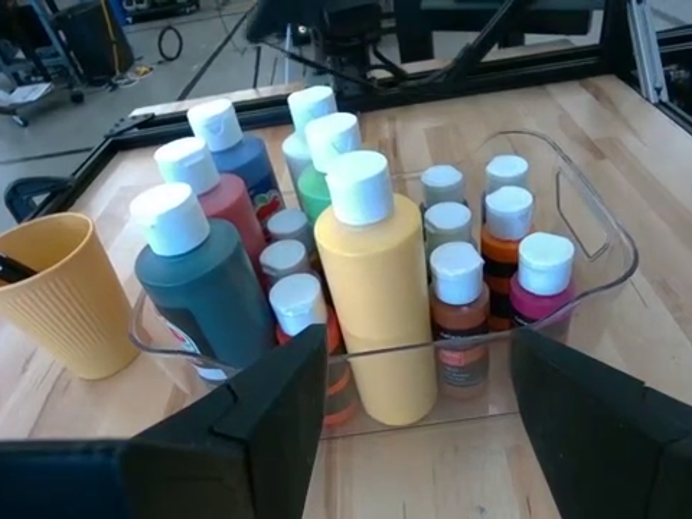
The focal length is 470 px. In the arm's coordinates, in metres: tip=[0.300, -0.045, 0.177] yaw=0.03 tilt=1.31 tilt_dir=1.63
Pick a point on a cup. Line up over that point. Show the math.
Cup: at (67, 304)
Spot straight below the gripper: below the image
Error right in the image ≈ -0.225 m
Error up in the image ≈ 0.154 m
Image right, in the arm's axes = (cos(yaw), sin(yaw)) = (cos(0.03), sin(0.03)) = (1.000, 0.030)
Image up, in the arm's axes = (-sin(yaw), cos(yaw)) = (-0.030, 1.000)
Move = error right · image right + error up · image up = -0.225 · (1.000, 0.030) + 0.154 · (-0.030, 1.000) = (-0.230, 0.147) m
New position = tip + move = (0.300, -0.045) + (-0.230, 0.147) = (0.070, 0.102) m
Length of the move = √((-0.230)² + 0.147²) = 0.273 m
Lined up to begin with (within 0.02 m)? 0.273 ≥ 0.02, so no
